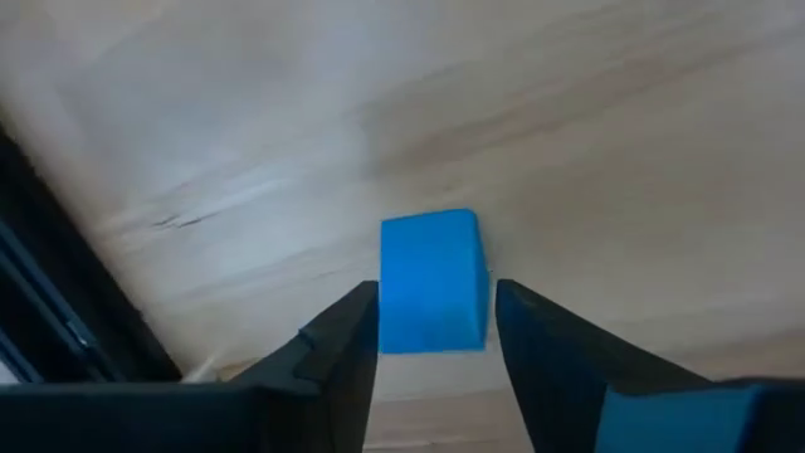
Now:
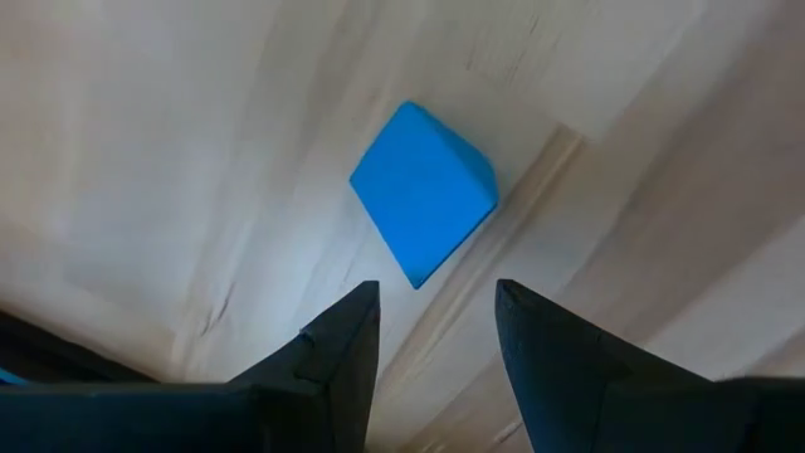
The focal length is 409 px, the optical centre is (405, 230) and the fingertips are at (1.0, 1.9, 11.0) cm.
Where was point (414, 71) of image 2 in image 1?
[495, 196]
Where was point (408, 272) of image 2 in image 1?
[384, 338]
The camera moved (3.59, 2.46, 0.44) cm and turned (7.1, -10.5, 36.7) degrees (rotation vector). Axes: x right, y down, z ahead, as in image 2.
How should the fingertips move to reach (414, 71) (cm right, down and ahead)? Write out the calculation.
In image 1: (495, 196)
Lens distortion: small
With the camera's turn undone = (495, 196) rotated by (-7.1, 10.5, -36.7) degrees = (546, 170)
Shift in x = 546 − 414 = 132 px
Pixels from centre = 546 − 405 = 141 px
Depth = (focal length × move right − pixels from centre × move ahead) / shift = (409 × 3.59 − 141 × 0.44) / 132 = (1468.31 − 62.04) / 132 = 1406.27 / 132 = 10.7 cm
Right of the camera = (x − centre x) × depth / focal length = (414 − 405) × 10.7 / 409 = 0.2 cm
Down from the camera = (y − centre y) × depth / focal length = (71 − 230) × 10.7 / 409 = -4.2 cm
Offset = (right, down, depth) − fingertips = (0.2, -4.2, 10.7) − (1.0, 1.9, 11.0) = (-0.8, -6.1, -0.3) cm
If I closed now, would that point be between the fingertips? no
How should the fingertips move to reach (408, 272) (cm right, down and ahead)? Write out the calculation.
In image 1: (384, 338)
Lens distortion: small
With the camera's turn undone = (384, 338) rotated by (-7.1, 10.5, -36.7) degrees = (545, 360)
Shift in x = 545 − 408 = 137 px
Pixels from centre = 545 − 405 = 140 px
Depth = (focal length × move right − pixels from centre × move ahead) / shift = (409 × 3.59 − 140 × 0.44) / 137 = (1468.31 − 61.6) / 137 = 1406.71 / 137 = 10.3 cm
Right of the camera = (x − centre x) × depth / focal length = (408 − 405) × 10.3 / 409 = 0.1 cm
Down from the camera = (y − centre y) × depth / focal length = (272 − 230) × 10.3 / 409 = 1.1 cm
Offset = (right, down, depth) − fingertips = (0.1, 1.1, 10.3) − (1.0, 1.9, 11.0) = (-0.9, -0.8, -0.7) cm
If I closed now, would that point be between the fingertips? maybe
